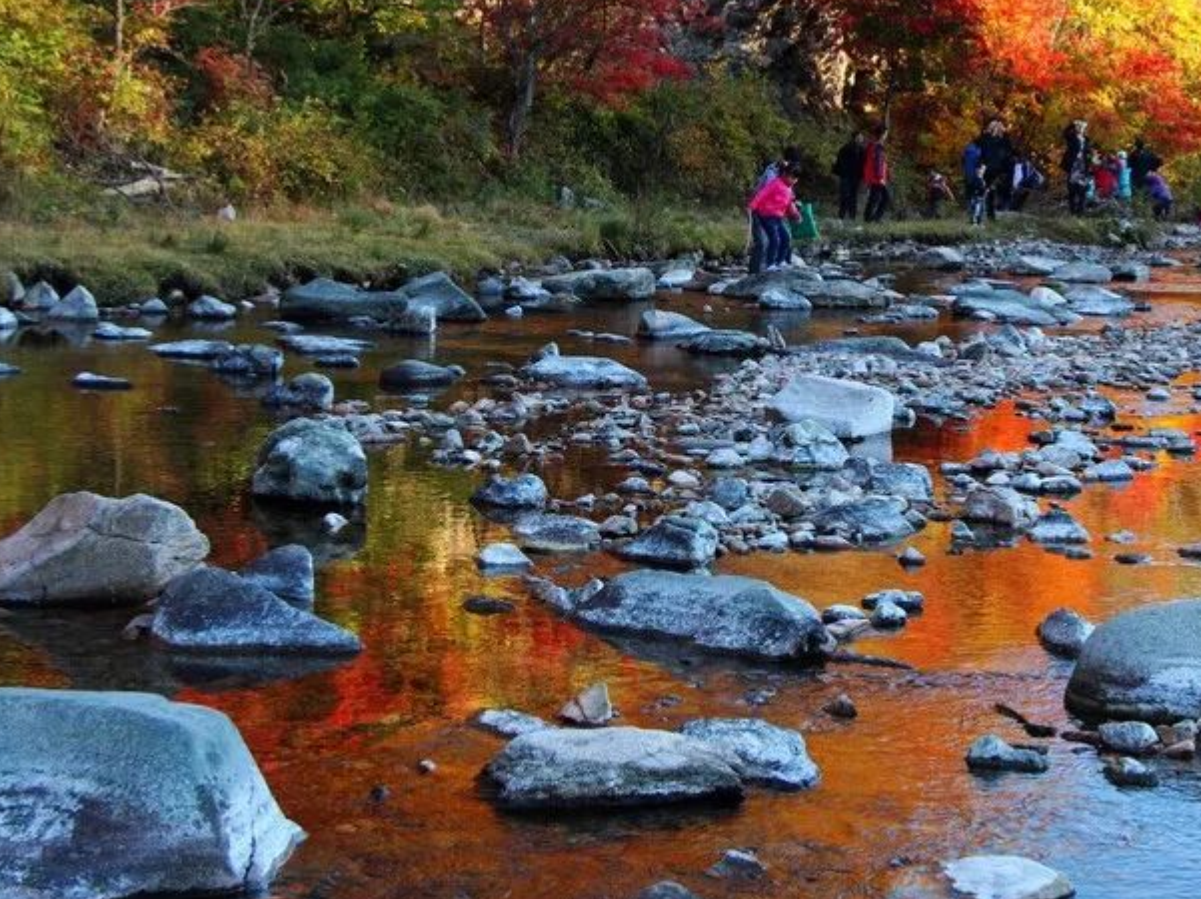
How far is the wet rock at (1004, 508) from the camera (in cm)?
856.2
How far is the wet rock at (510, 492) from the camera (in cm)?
867.2
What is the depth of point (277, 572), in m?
6.88
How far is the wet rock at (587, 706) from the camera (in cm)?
558.6
